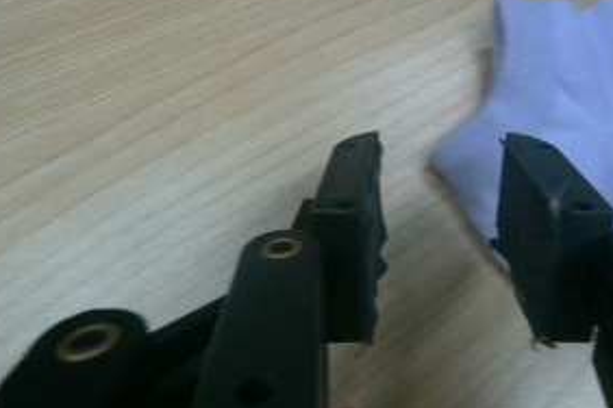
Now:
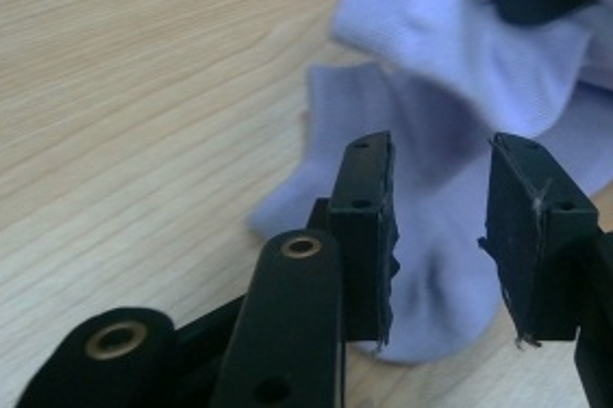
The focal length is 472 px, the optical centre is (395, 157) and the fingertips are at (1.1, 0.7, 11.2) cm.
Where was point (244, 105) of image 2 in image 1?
[420, 36]
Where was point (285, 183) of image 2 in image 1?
[468, 122]
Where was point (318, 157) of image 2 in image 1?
[507, 95]
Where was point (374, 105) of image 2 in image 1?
[568, 44]
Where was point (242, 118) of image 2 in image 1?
[417, 50]
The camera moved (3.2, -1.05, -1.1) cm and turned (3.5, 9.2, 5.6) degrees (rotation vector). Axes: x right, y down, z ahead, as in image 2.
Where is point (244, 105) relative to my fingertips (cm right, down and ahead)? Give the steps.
Same point in image 1: (420, 36)
Lens distortion: small
Without the rotation = (420, 36) rotated by (-3.5, -9.2, -5.6) degrees = (334, 67)
Disparity in x = 334 - 244 = 90 px
Pixels from centre = 334 - 395 = -61 px
Depth = (focal length × move right - pixels from centre × move ahead) / disparity = (472 × 3.2 - (-61) × (-1.1)) / 90 = (1510.4 - 67.1) / 90 = 1443.3 / 90 = 16.0 cm
Right of the camera = (x - centre x) × depth / focal length = (244 - 395) × 16.0 / 472 = -5.1 cm
Down from the camera = (y - centre y) × depth / focal length = (105 - 157) × 16.0 / 472 = -1.8 cm
Offset = (right, down, depth) - fingertips = (-5.1, -1.8, 16.0) - (1.1, 0.7, 11.2) = (-6.2, -2.5, 4.8) cm
If I closed now, would that point be between the fingertips? no
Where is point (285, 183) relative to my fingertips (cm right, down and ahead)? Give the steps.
Same point in image 1: (468, 122)
Lens distortion: small
Without the rotation = (468, 122) rotated by (-3.5, -9.2, -5.6) degrees = (389, 148)
Disparity in x = 389 - 285 = 104 px
Pixels from centre = 389 - 395 = -6 px
Depth = (focal length × move right - pixels from centre × move ahead) / disparity = (472 × 3.2 - (-6) × (-1.1)) / 104 = (1510.4 - 6.6) / 104 = 1503.8 / 104 = 14.5 cm
Right of the camera = (x - centre x) × depth / focal length = (285 - 395) × 14.5 / 472 = -3.4 cm
Down from the camera = (y - centre y) × depth / focal length = (183 - 157) × 14.5 / 472 = 0.8 cm
Offset = (right, down, depth) - fingertips = (-3.4, 0.8, 14.5) - (1.1, 0.7, 11.2) = (-4.5, 0.1, 3.3) cm
If I closed now, would that point be between the fingertips? no
